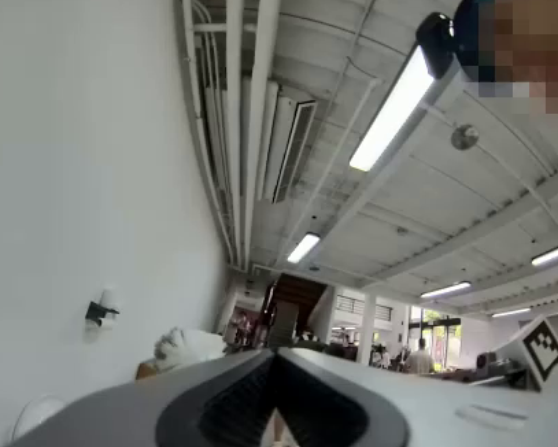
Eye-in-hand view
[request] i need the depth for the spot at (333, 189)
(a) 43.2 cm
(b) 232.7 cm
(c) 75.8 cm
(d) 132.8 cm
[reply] (b) 232.7 cm
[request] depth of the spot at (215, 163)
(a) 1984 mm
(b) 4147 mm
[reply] (a) 1984 mm
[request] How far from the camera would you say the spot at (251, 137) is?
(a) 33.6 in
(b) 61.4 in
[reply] (b) 61.4 in
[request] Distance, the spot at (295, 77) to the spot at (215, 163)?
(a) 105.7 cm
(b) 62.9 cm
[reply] (a) 105.7 cm
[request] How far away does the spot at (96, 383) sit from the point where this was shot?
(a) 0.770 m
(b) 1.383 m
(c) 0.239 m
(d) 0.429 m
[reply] (a) 0.770 m
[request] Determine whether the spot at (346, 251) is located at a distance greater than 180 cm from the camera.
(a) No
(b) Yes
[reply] (b) Yes
